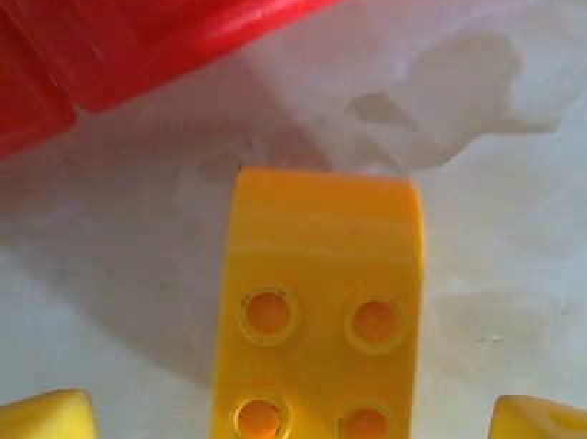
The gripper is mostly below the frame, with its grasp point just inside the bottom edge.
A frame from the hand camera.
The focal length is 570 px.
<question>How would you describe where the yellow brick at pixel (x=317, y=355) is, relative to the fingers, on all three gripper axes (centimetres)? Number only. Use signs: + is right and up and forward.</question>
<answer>[0.4, 1.5, -0.1]</answer>
